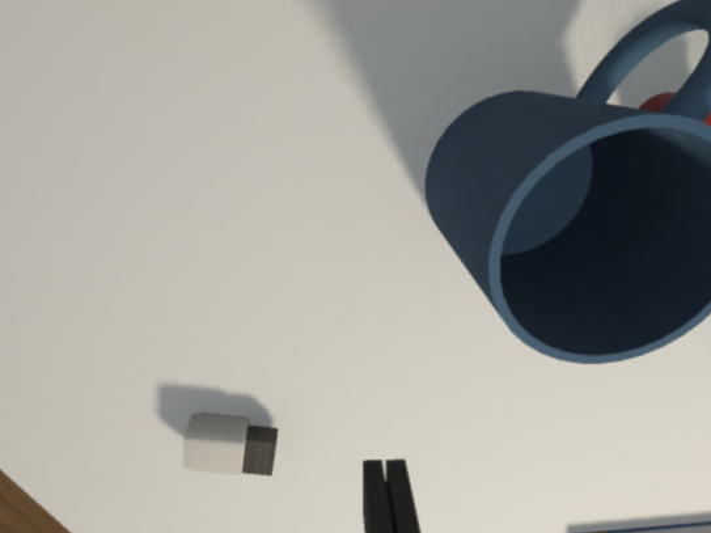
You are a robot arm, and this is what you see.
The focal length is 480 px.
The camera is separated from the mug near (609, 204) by 192 mm.
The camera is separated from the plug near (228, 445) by 229 mm.
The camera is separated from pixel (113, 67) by 176 mm.
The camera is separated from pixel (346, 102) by 189 mm.
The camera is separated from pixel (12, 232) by 198 mm.
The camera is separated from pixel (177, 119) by 186 mm.
